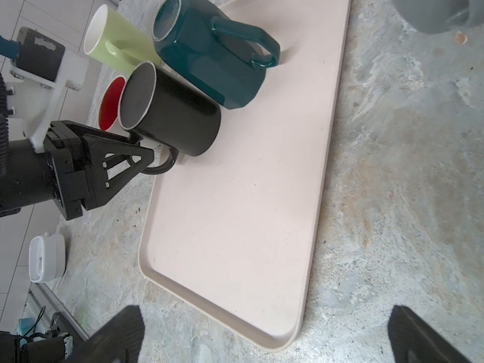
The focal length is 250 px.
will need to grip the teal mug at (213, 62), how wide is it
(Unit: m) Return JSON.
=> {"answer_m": 0.074}
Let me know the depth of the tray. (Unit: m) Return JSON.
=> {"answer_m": 0.290}
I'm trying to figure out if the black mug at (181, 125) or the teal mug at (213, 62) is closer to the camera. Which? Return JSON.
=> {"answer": "teal mug"}
